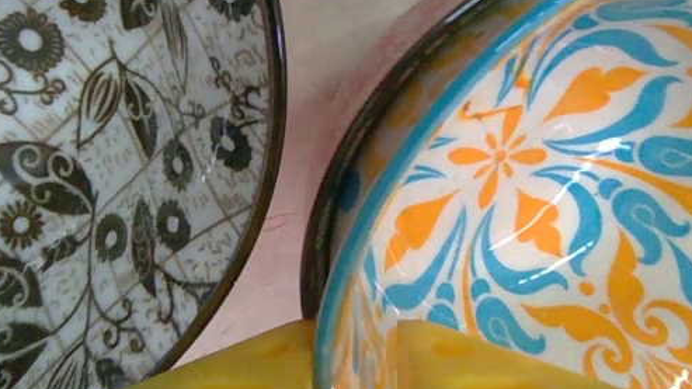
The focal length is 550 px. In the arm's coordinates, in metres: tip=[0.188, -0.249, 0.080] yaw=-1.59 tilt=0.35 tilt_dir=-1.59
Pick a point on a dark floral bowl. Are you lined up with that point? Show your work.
Dark floral bowl: pixel (100, 75)
Going straight down, the gripper lands at: (360, 348)
Offset right in the picture ≈ -0.034 m
Offset up in the picture ≈ 0.042 m
Picture right, in the arm's axes = (cos(yaw), sin(yaw)) = (cos(-1.59), sin(-1.59)) = (-0.019, -1.000)
Picture up, in the arm's axes = (-sin(yaw), cos(yaw)) = (1.000, -0.019)
Move = offset right × picture right + offset up × picture up = -0.034 × (-0.019, -1.000) + 0.042 × (1.000, -0.019) = (0.043, 0.033) m
Goal = tip + move = (0.188, -0.249) + (0.043, 0.033) = (0.231, -0.216) m
Distance to move = √(0.043² + 0.033²) = 0.054 m
Lined up (within 0.02 m)? 0.054 ≥ 0.02, so no
